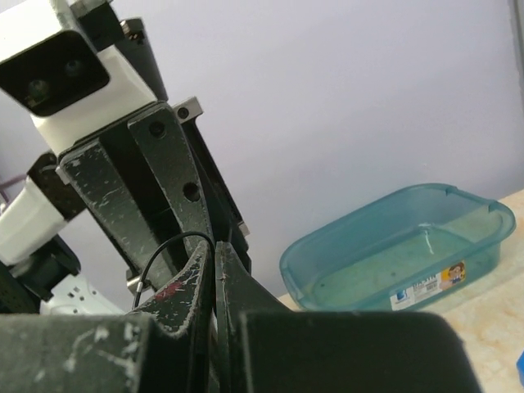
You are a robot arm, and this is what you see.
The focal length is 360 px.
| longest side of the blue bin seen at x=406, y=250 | 369 mm |
